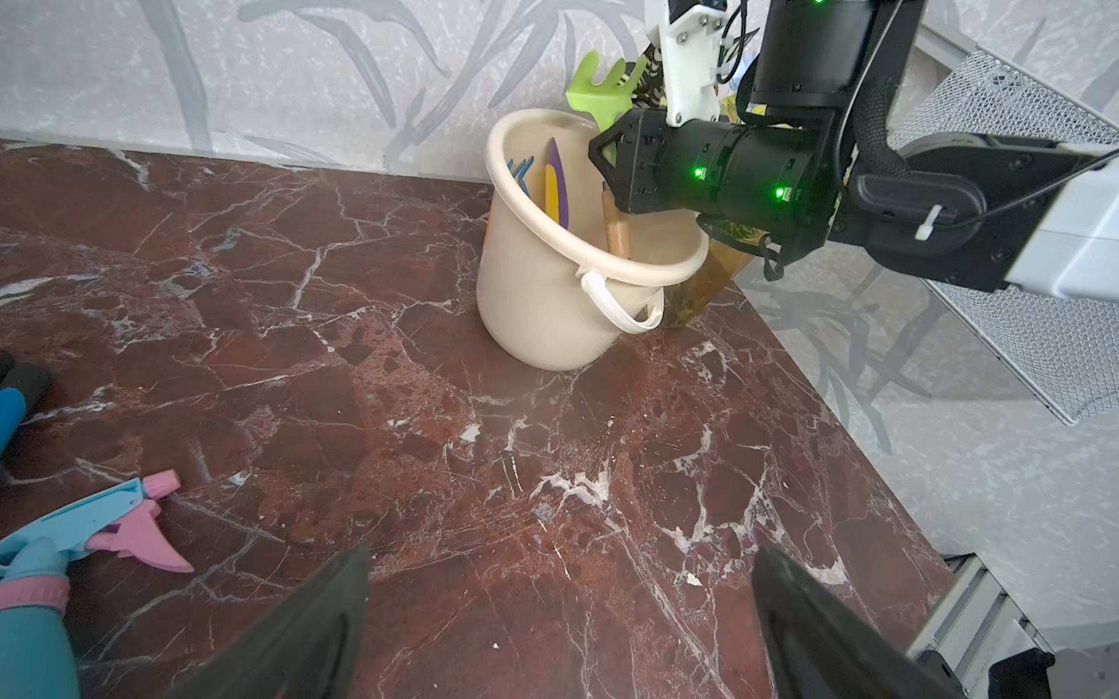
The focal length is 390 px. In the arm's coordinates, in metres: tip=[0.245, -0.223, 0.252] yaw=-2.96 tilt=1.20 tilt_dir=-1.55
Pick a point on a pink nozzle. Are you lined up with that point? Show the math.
Pink nozzle: pixel (161, 484)
Where the gripper would land, going straight down: (419, 653)
Offset right in the picture ~ -0.184 m
Offset up in the picture ~ 0.078 m
Picture right, in the arm's axes = (cos(yaw), sin(yaw)) = (cos(-2.96), sin(-2.96)) = (-0.984, -0.181)
Picture up, in the arm's axes = (-sin(yaw), cos(yaw)) = (0.181, -0.984)
Move = offset right * picture right + offset up * picture up = -0.184 * (-0.984, -0.181) + 0.078 * (0.181, -0.984) = (0.195, -0.043) m
Goal = tip + move = (0.245, -0.223) + (0.195, -0.043) = (0.440, -0.266) m
Length of the move = sqrt(0.195**2 + (-0.043)**2) = 0.200 m
Lined up (within 0.02 m)? 0.200 >= 0.02, so no
